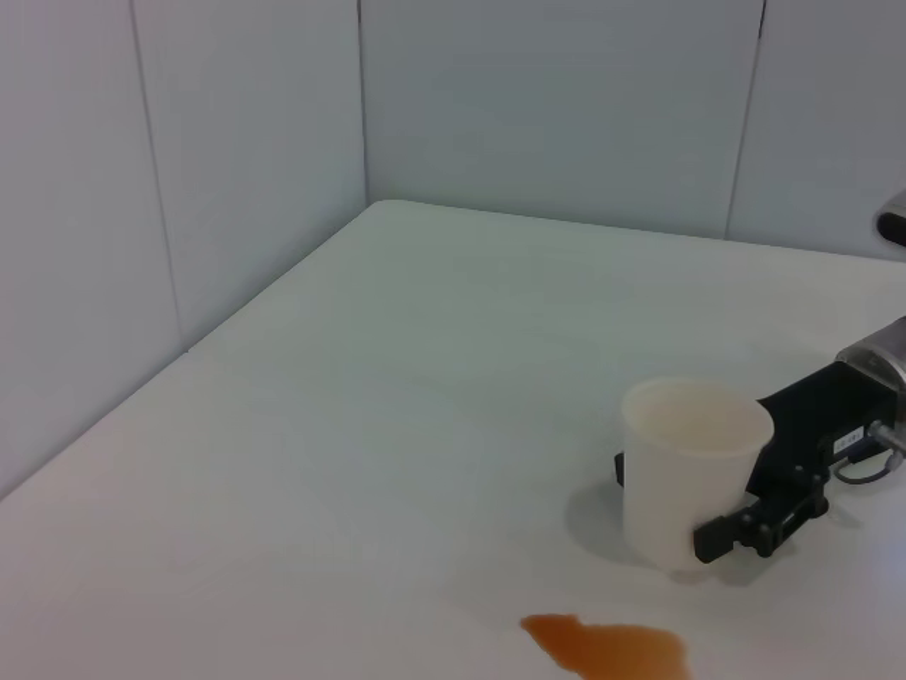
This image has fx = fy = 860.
**What is the true length of the cup, not its size in pixels?**
99 millimetres

**What width must the gripper clear to close on the cup?**
60 millimetres

